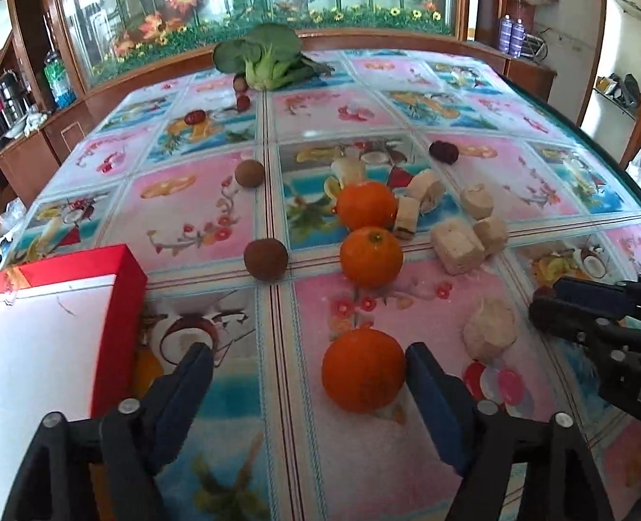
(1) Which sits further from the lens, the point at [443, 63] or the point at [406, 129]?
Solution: The point at [443, 63]
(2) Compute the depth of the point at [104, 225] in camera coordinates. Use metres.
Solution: About 0.201 m
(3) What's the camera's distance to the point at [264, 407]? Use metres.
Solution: About 0.115 m
